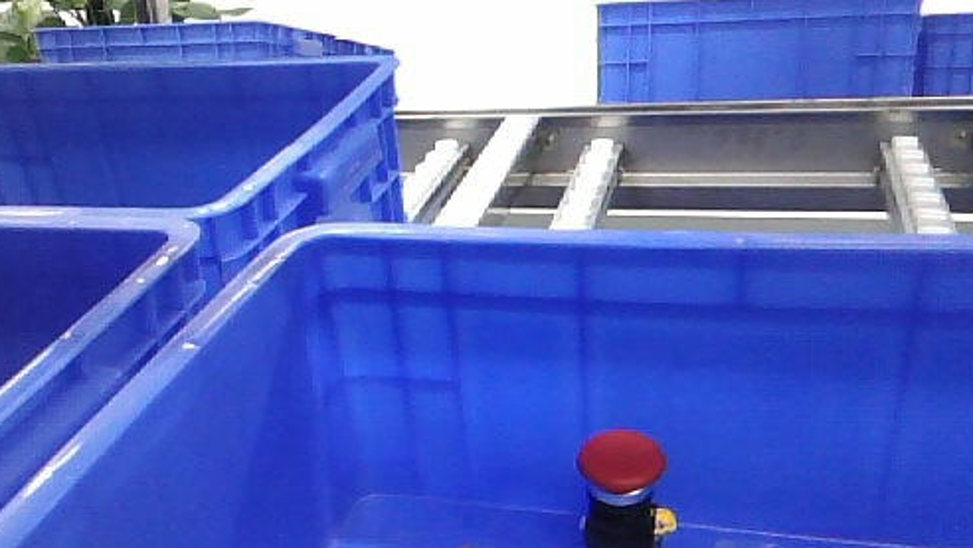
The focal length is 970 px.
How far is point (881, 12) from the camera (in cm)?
112.0
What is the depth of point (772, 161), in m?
1.02
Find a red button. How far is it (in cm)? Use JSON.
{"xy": [619, 459], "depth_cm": 41.5}
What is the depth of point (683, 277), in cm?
41.1
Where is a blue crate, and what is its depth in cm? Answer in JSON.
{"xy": [813, 44], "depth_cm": 115.3}
